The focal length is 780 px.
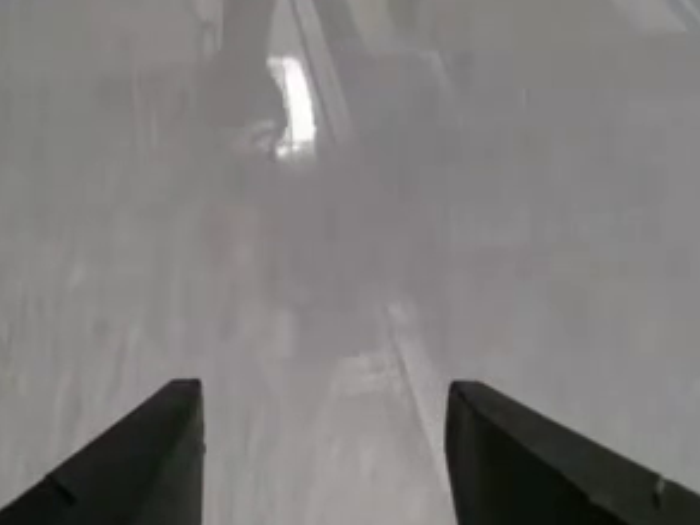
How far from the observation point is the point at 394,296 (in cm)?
25.0

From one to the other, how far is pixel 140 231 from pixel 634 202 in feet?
0.558

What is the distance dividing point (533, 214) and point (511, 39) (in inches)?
4.02

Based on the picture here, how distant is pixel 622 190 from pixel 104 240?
180 mm

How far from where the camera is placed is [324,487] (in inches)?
8.15

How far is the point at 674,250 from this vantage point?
0.895ft

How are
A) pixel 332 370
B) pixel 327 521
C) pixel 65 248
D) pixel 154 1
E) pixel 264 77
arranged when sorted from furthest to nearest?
pixel 154 1 > pixel 264 77 > pixel 65 248 > pixel 332 370 > pixel 327 521

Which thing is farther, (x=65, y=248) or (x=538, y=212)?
(x=538, y=212)

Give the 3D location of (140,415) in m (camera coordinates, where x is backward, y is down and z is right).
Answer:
(-0.090, 0.018, -0.025)

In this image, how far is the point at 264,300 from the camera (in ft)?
0.803

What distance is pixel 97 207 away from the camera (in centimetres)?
26.5

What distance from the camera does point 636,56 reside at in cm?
34.1

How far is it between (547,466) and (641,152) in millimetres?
246

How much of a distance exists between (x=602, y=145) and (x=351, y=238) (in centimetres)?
10.6

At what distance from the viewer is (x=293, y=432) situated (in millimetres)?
216

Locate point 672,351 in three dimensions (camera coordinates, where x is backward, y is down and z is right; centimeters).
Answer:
(-24.6, 2.7, 9.4)

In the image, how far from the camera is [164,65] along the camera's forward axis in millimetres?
318

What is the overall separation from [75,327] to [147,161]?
2.98 inches

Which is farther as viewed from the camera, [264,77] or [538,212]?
[264,77]

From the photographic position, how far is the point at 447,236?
0.269 m

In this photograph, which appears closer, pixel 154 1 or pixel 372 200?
pixel 372 200

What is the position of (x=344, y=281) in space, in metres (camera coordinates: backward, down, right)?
(-0.252, 0.006, -0.003)

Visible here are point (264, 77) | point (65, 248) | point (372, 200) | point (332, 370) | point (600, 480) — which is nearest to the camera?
point (600, 480)
